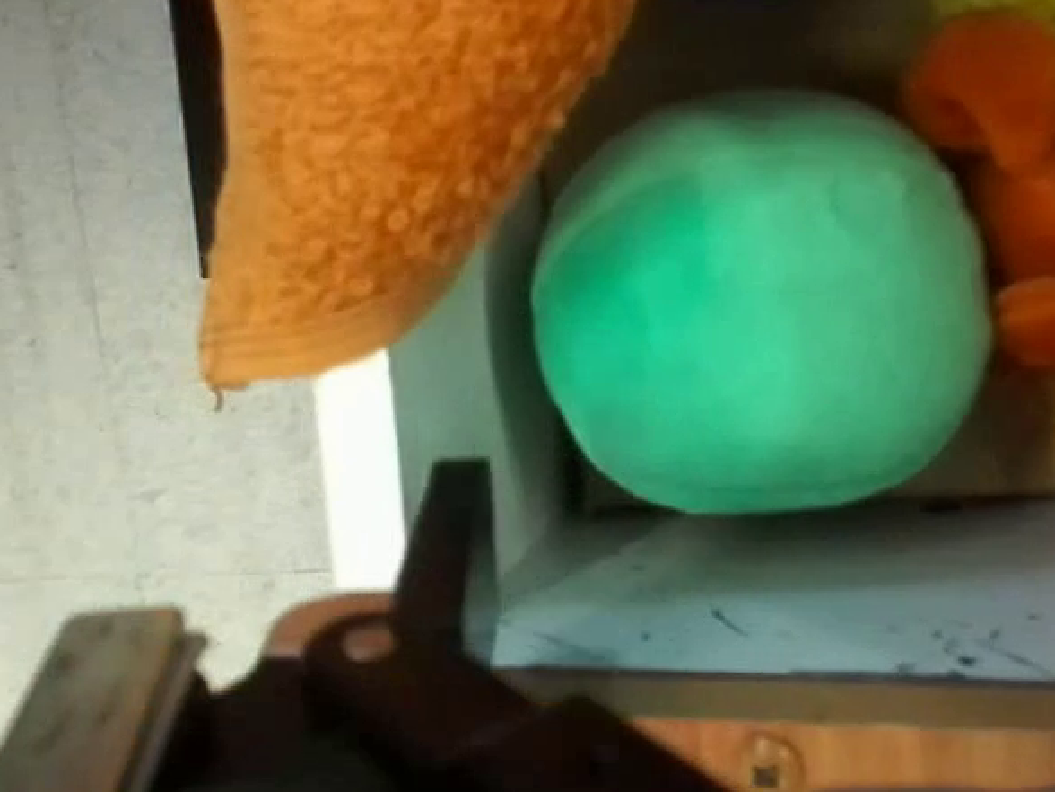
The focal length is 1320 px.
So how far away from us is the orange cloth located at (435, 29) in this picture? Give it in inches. Approximately 5.2 inches
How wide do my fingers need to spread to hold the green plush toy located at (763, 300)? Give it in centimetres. Approximately 6.7 centimetres
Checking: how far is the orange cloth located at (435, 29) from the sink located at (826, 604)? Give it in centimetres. Approximately 9.5 centimetres
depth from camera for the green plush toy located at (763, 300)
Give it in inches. Approximately 6.9 inches
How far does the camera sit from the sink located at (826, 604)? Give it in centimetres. Approximately 18.2 centimetres
